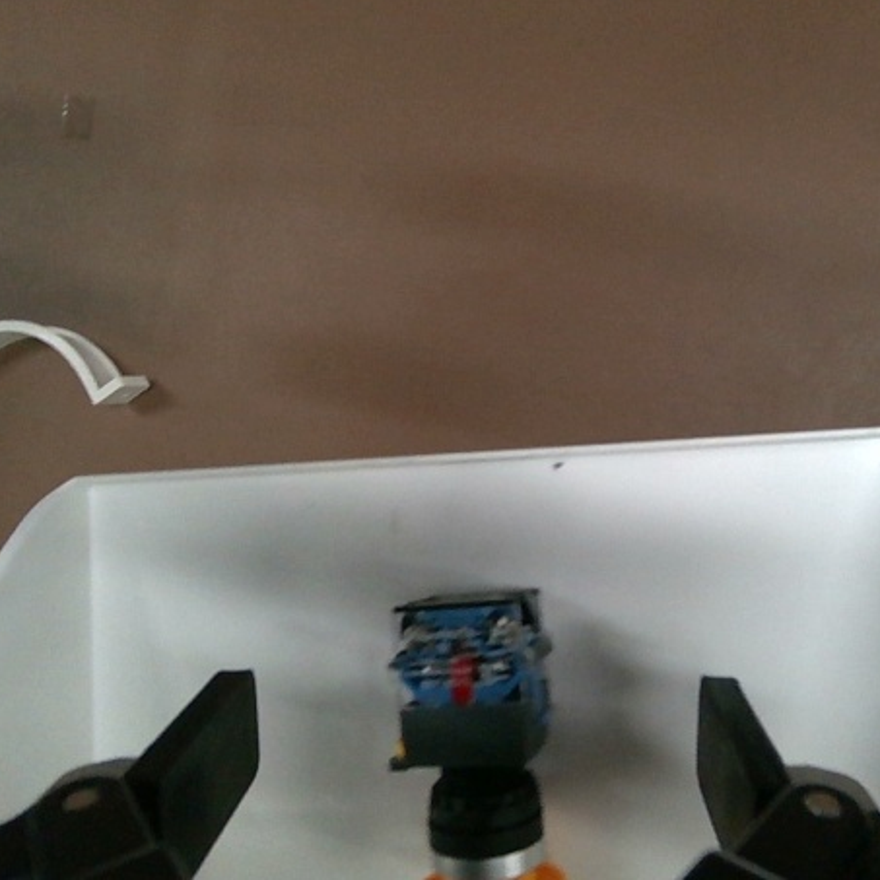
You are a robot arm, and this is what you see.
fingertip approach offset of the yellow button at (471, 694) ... 14 millimeters
